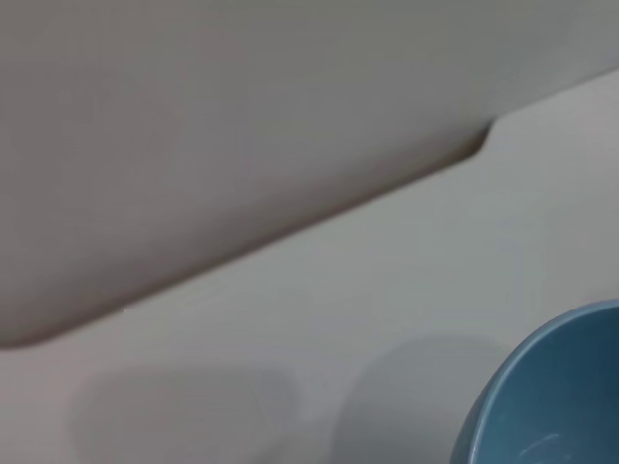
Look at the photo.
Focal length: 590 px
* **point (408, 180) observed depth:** 43.1 cm
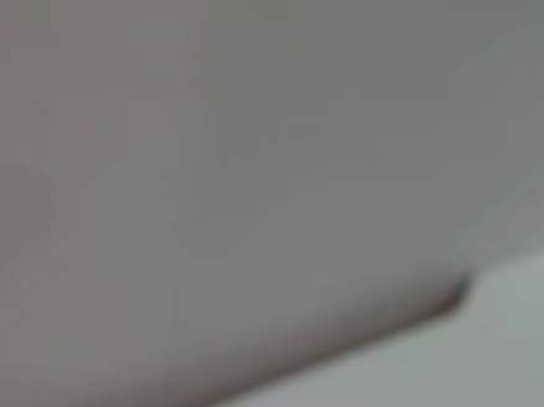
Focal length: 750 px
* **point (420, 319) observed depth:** 48.8 cm
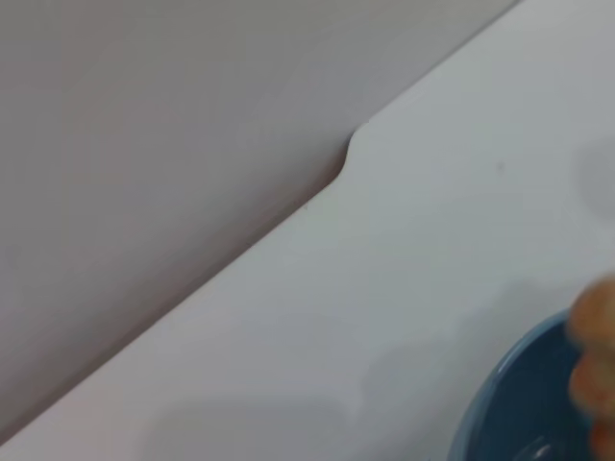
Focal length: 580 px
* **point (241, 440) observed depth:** 29.3 cm
